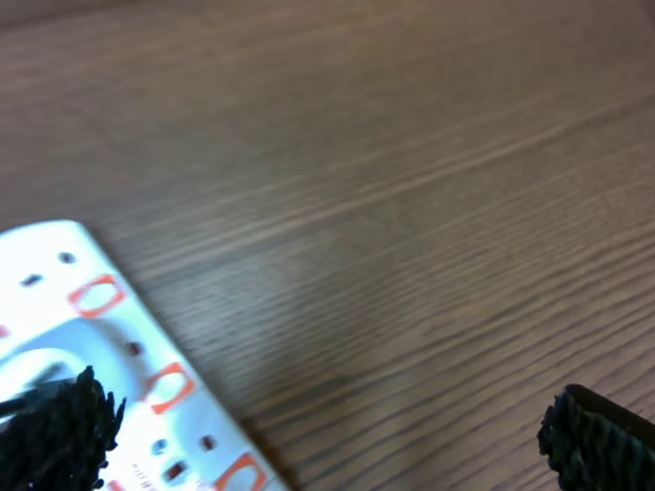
Operator: How far from the point at (590, 355) is the socket near (59, 307)?
Robot: 293 mm.
Operator: Guess how far the socket near (59, 307) is from the lens.
Robot: 204 mm.
Operator: the depth at the point at (452, 83)?
Robot: 297 mm.
Operator: Please tell me whether the point at (119, 398) or the point at (512, 393) is farther from the camera.
Robot: The point at (512, 393).
Operator: Say the depth of the point at (385, 32).
Robot: 298 mm.
Operator: Can you tell how far the point at (485, 437) is from the camera?
Robot: 246 mm.
Operator: Nearer to camera: the point at (590, 355), or the point at (247, 468)?
Robot: The point at (247, 468).
